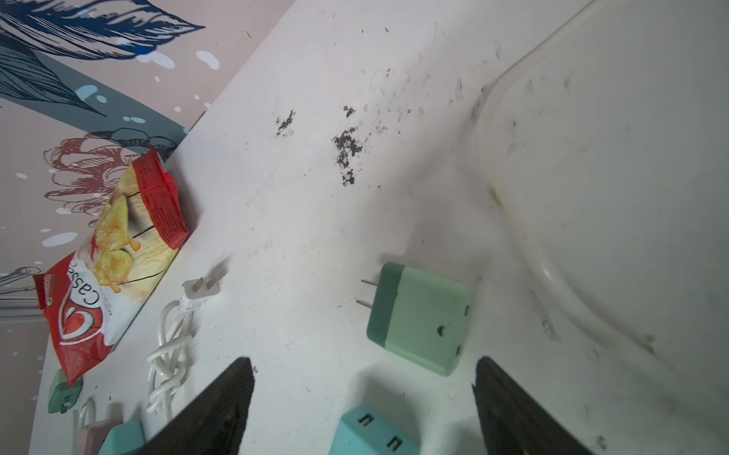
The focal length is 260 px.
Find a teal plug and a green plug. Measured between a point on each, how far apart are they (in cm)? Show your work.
Teal plug: at (365, 435), depth ≈ 12.8 cm
Green plug: at (418, 316), depth ≈ 12.3 cm
Gap across the image ≈ 6.3 cm
Depth gap = 12.8 - 12.3 = 0.5 cm
Total distance = sqrt(gap across the image^2 + depth gap^2) = sqrt(6.3^2 + 0.5^2) = 6.3 cm
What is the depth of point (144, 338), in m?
0.33
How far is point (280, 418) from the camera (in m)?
0.19
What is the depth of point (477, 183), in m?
0.15
